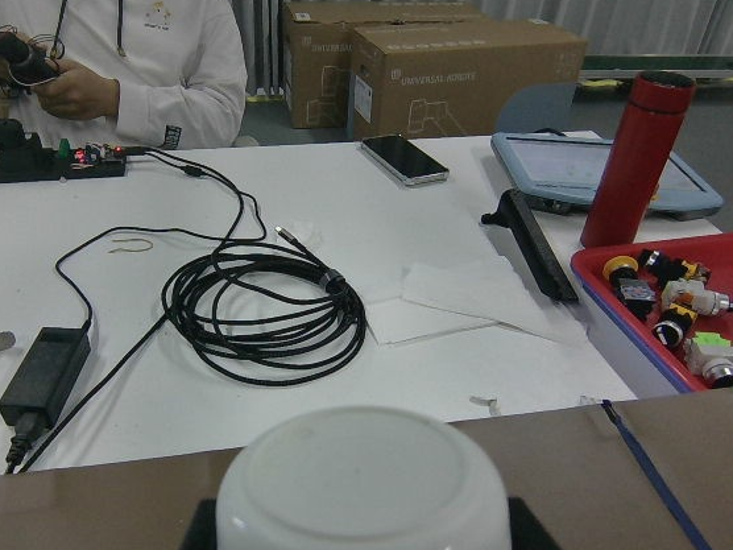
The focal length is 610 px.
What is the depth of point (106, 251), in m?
0.775
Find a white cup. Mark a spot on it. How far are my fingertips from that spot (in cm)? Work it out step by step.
Where the fingertips would meet: at (358, 528), depth ≈ 16.0 cm
White cup: at (361, 515), depth ≈ 11.1 cm
Forward = object depth - fingertip depth = 11.1 - 16.0 = -4.9 cm
Right of the fingertips ≈ -0.3 cm
Down from the fingertips ≈ -2.0 cm
Total distance = √(forward² + right² + down²) = √((-4.9)² + (-0.3)² + (-2.0)²) = 5.3 cm
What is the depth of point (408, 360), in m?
0.633
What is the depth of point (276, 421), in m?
0.568
